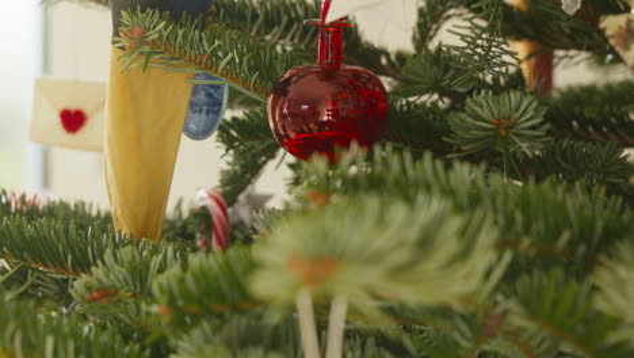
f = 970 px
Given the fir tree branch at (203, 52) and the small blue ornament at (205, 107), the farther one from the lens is the small blue ornament.
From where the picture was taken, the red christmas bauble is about 54.0 centimeters away.
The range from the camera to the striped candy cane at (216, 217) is 74.7 centimeters.
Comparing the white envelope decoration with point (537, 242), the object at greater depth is the white envelope decoration.
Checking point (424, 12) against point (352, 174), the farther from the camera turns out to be point (424, 12).
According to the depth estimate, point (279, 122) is 55.2 centimeters from the camera.
